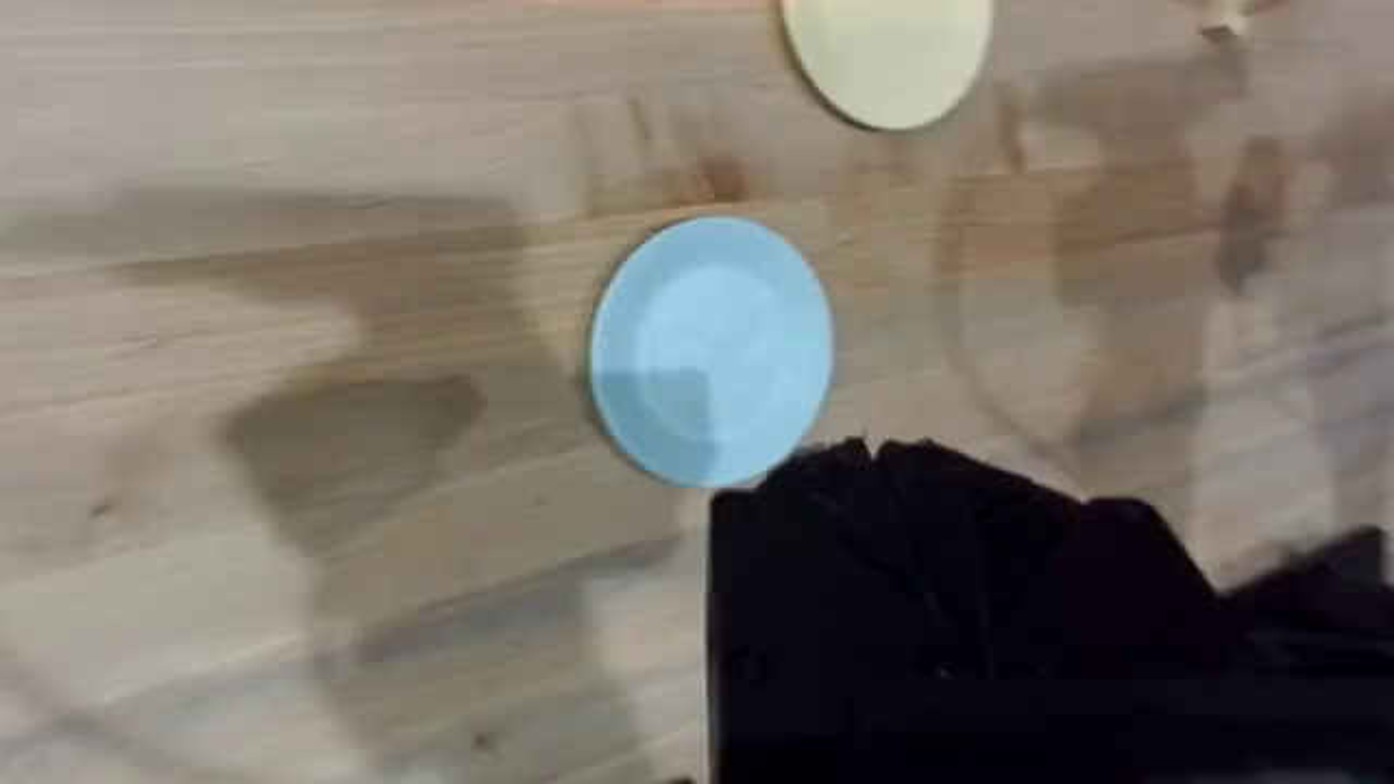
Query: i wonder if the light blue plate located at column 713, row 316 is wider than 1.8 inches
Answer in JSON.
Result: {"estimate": true}
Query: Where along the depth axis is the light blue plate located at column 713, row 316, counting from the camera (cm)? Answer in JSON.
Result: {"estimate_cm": 34.2}
